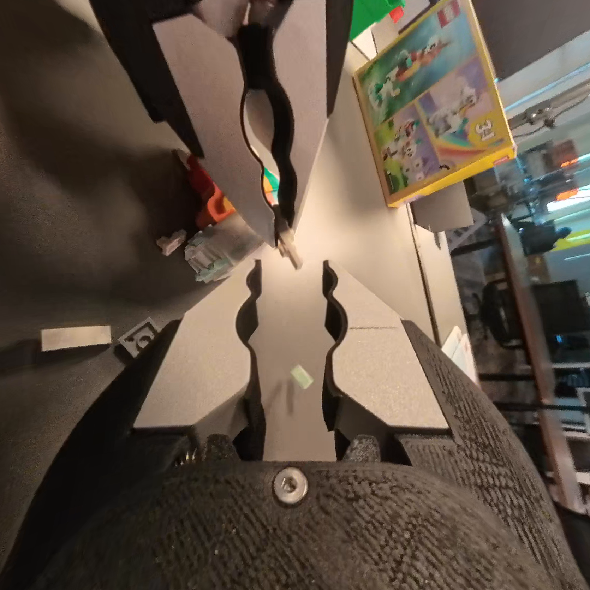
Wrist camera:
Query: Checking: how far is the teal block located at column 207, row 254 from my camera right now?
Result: 15.3 centimeters.
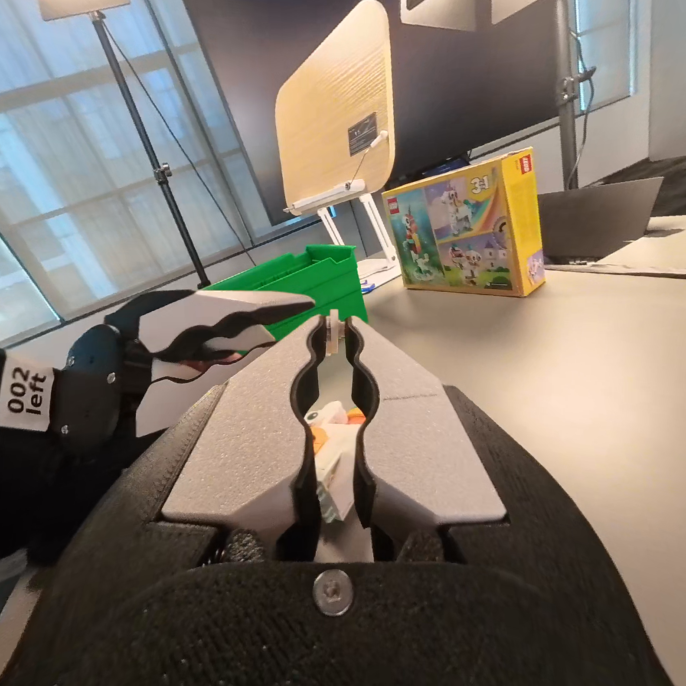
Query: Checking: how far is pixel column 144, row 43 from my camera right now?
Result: 232.2 centimeters.
